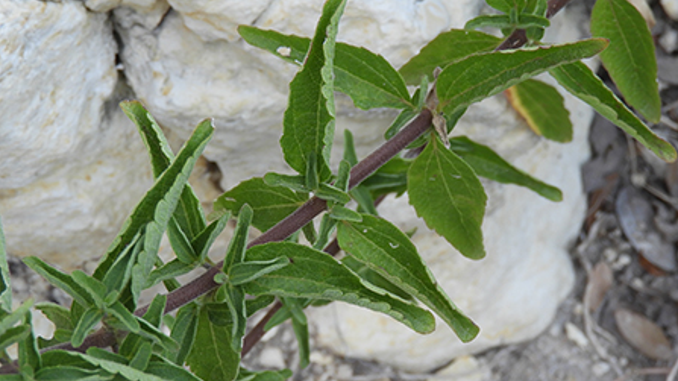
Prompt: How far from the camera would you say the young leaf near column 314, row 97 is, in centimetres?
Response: 30 centimetres, roughly.

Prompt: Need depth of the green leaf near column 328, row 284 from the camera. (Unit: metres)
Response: Approximately 0.30 metres.

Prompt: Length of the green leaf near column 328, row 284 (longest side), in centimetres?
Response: Roughly 5 centimetres at its longest.

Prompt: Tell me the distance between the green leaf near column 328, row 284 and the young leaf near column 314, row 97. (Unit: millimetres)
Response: Looks like 44 millimetres.

